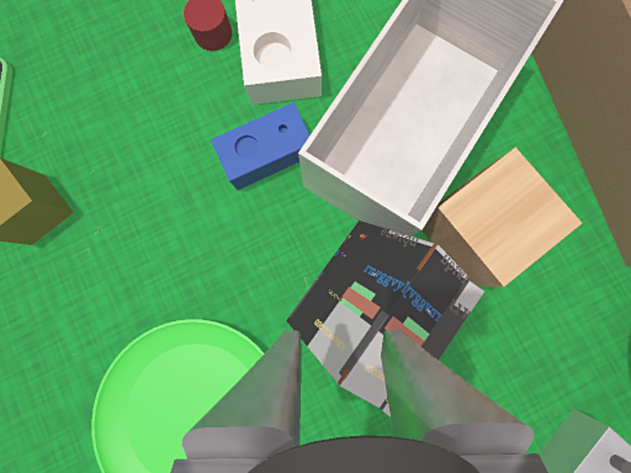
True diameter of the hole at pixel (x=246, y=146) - 0.017 m
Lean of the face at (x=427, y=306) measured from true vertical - 58°
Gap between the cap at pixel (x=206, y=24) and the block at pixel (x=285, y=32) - 0.009 m
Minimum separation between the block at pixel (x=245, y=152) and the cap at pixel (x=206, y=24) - 0.079 m
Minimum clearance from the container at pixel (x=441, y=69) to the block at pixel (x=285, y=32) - 0.029 m
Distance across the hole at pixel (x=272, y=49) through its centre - 0.028 m
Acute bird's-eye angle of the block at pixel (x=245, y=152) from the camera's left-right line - 25°
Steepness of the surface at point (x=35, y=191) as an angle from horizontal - 90°
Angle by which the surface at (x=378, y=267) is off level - 58°
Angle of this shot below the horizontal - 83°
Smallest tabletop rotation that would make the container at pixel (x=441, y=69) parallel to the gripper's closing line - 56°
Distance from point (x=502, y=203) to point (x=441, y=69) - 0.130 m
